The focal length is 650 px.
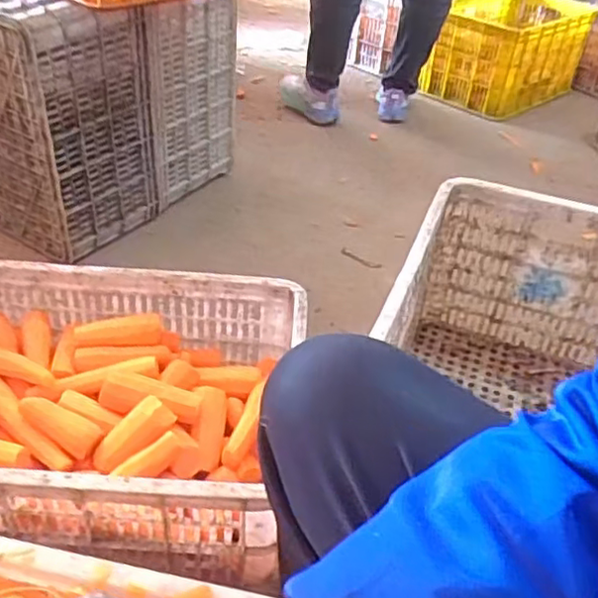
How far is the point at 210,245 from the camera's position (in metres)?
1.536

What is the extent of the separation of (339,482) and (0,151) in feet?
3.988

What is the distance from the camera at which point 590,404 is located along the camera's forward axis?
0.344 meters

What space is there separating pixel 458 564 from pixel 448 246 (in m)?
0.921

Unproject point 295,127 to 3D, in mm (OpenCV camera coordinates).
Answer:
(-12, -567, 2141)

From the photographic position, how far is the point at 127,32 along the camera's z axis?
1.339 m

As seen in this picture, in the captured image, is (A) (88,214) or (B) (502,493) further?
(A) (88,214)

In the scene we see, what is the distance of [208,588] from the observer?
0.526 metres

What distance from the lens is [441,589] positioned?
0.999 ft

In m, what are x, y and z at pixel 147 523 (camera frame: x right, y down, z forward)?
(-0.159, 0.235, 0.686)

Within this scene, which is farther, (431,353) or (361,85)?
(361,85)

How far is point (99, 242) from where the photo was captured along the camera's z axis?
4.778ft

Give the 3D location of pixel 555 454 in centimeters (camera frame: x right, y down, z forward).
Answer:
(13.0, 7.9, 34.2)

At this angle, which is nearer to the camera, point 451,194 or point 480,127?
point 451,194

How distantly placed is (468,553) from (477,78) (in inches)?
91.20

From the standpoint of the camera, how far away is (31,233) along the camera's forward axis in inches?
57.08

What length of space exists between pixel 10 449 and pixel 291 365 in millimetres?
450

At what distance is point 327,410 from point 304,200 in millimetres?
1301

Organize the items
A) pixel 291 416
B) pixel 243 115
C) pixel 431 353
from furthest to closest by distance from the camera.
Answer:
pixel 243 115, pixel 431 353, pixel 291 416

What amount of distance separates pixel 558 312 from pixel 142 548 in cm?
81.8

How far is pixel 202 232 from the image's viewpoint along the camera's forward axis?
155.8cm

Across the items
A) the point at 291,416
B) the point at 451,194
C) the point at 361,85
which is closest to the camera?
the point at 291,416

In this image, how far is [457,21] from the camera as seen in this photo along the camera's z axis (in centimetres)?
226.8
